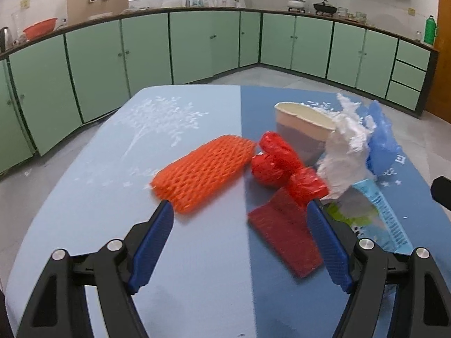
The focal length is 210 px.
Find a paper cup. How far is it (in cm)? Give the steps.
Location: (301, 130)
Edge pixels: (275, 119), (325, 144)
Apparent span = √((325 - 275)² + (144 - 119)²) = 56 px
Actual span ≈ 6.7 cm
Distance from the camera = focal length · actual span / apparent span = 210 · 6.7 / 56 = 25.1 cm
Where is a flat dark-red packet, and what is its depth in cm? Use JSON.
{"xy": [285, 235], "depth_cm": 17.6}
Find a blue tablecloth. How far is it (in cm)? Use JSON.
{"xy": [205, 273], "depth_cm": 15.6}
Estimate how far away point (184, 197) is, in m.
0.201
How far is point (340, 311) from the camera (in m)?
0.121
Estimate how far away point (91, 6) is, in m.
1.062
